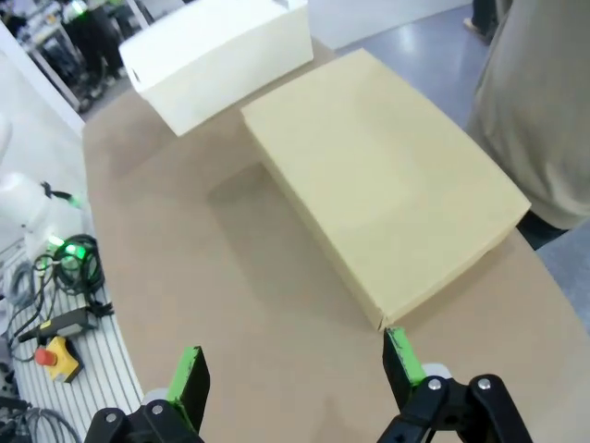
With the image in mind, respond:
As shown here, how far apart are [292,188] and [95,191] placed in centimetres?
47.5

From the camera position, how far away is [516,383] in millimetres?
332

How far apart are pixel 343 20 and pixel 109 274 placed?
2390 millimetres

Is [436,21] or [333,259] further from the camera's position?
[436,21]

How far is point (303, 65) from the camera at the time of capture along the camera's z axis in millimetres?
656

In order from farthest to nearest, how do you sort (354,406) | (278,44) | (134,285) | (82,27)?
1. (82,27)
2. (278,44)
3. (134,285)
4. (354,406)

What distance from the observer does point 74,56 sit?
280.9 centimetres

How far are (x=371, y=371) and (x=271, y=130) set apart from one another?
330 mm

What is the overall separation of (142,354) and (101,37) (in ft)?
9.591

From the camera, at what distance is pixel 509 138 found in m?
0.475

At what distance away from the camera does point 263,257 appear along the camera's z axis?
1.575ft

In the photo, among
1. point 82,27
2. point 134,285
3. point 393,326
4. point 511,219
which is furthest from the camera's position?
point 82,27

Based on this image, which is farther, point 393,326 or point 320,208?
point 393,326

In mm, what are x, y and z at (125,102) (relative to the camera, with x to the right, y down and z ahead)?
(-425, -301, 734)

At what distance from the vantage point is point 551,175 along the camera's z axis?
1.407 ft

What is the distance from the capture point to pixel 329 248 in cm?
37.2

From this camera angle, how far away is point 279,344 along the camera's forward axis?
16.56 inches

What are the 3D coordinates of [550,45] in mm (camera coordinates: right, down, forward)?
(349, -243, 316)

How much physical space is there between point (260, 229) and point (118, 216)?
28.7cm

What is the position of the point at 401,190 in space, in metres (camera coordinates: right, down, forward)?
(0.115, -0.033, 0.351)

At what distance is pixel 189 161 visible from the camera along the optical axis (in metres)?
0.594

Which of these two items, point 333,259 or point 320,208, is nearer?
point 320,208

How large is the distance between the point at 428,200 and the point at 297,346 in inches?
9.59
